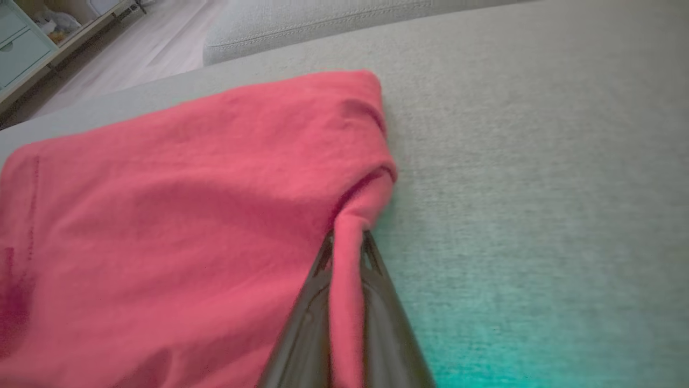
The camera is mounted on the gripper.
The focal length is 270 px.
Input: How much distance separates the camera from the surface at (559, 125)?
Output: 12.0 centimeters
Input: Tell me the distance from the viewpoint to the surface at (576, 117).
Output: 12.1 centimeters
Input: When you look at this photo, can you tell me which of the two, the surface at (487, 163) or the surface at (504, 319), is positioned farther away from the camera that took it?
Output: the surface at (487, 163)
